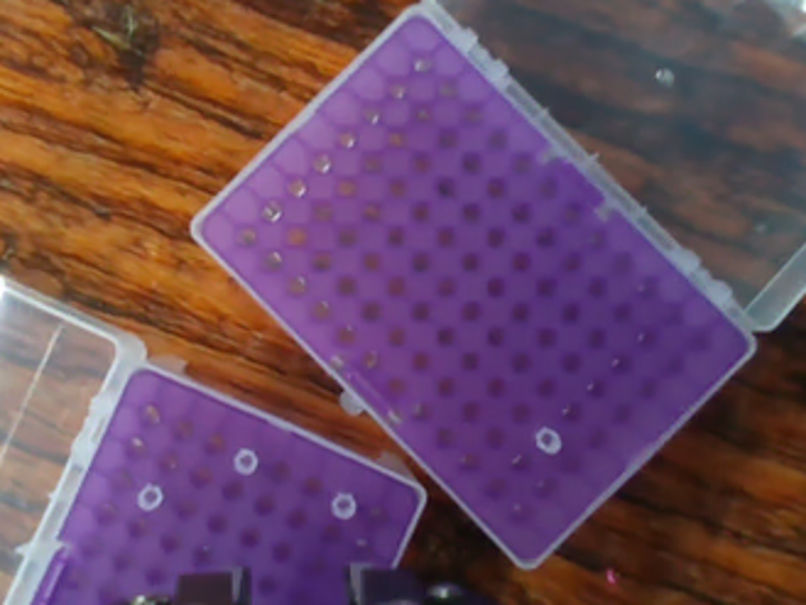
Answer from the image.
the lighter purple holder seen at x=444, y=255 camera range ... 28 cm
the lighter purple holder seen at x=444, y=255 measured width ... 8 cm
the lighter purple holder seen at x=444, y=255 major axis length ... 12 cm
